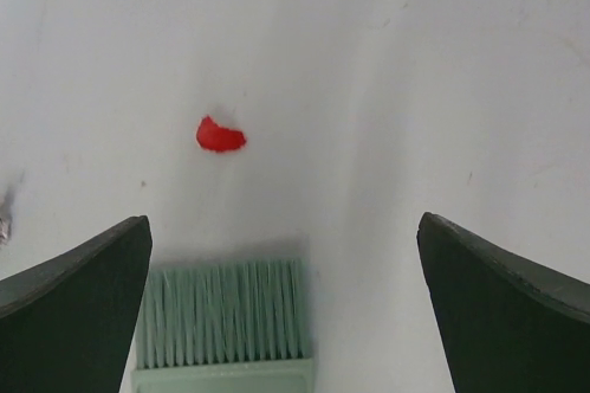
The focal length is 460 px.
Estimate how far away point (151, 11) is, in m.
0.372
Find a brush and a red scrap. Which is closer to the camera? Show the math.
Brush: at (224, 353), depth ~ 29.7 cm
Red scrap: at (220, 134), depth ~ 32.8 cm
Comparison: 29.7 < 32.8
Closer: brush
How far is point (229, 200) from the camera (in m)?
0.324
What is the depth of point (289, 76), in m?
0.338
